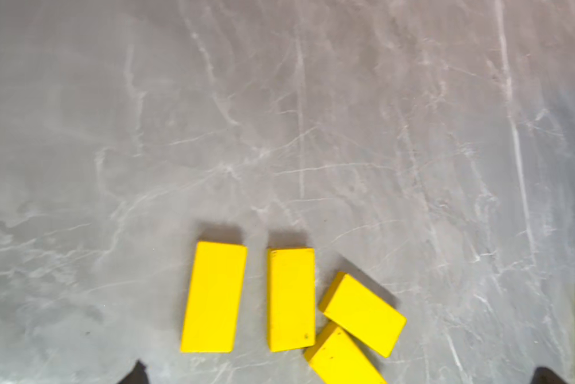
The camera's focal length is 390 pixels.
(1) I'm about to grab the yellow block at <219, 260>. How wide is it (cm)? Answer in JSON.
Solution: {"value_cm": 2.9}
(2) Estimate the distance between the camera and the yellow block at <219, 260>. Report lengths in cm. Answer in JSON.
Solution: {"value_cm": 23.4}
